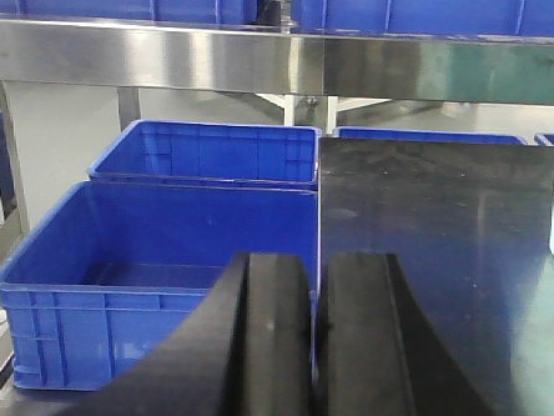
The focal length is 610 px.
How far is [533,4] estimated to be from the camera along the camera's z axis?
612mm

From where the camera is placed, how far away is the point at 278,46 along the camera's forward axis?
21.97 inches

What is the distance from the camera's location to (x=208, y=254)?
41.68 inches

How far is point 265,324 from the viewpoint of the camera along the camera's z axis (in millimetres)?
103

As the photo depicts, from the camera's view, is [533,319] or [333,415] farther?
[533,319]

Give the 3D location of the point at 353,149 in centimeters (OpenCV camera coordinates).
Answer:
(7.6, -5.8, 60.8)

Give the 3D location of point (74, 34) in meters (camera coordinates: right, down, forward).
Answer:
(-0.186, -0.160, 0.562)

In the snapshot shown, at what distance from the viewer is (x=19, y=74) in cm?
58.4

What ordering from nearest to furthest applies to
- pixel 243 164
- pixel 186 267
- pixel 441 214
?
pixel 441 214 < pixel 186 267 < pixel 243 164

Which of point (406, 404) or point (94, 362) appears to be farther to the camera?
point (94, 362)

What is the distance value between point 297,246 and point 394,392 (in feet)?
3.327

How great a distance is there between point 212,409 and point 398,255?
14.27 inches

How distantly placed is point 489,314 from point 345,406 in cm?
30.7

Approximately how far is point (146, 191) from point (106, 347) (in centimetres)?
26.9

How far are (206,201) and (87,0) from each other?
44.8 centimetres

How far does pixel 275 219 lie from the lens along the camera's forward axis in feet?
3.371

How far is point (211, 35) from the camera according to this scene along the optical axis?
1.823 ft

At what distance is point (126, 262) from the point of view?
1060 mm

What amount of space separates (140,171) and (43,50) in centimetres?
60.9

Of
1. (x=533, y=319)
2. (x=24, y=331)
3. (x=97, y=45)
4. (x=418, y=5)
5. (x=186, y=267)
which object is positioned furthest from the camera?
(x=186, y=267)

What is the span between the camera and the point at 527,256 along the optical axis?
42.2cm

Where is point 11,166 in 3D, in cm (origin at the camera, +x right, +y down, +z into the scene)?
(-58.1, -9.2, 137.0)

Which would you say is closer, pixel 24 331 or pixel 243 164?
pixel 24 331
